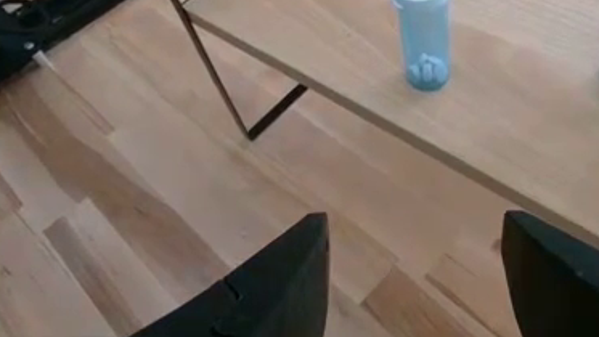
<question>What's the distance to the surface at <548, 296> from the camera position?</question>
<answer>~8.0 cm</answer>
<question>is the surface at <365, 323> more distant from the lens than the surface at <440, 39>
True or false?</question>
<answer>true</answer>
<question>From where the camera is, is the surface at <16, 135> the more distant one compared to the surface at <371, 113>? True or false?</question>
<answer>true</answer>
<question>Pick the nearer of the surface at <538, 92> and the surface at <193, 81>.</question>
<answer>the surface at <538, 92></answer>
